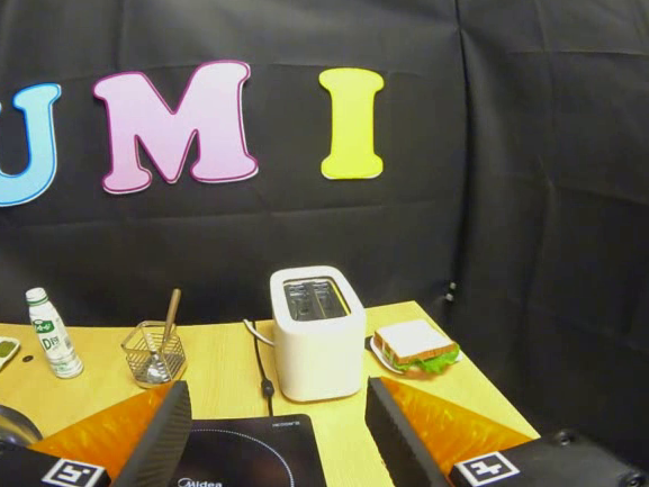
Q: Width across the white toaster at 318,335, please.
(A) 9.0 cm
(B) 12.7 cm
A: B
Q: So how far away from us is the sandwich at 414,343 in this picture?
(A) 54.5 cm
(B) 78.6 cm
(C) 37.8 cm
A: A
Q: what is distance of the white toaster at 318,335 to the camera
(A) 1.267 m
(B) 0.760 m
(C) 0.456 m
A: C
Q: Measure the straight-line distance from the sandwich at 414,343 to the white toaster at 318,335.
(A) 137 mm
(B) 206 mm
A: B
